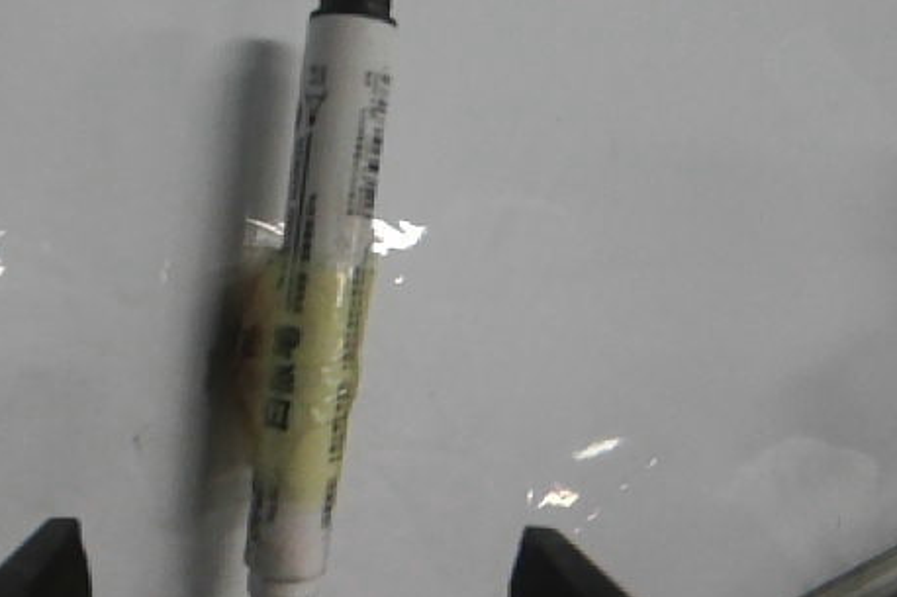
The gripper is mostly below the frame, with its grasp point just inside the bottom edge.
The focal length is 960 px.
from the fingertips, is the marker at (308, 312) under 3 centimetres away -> Nope.
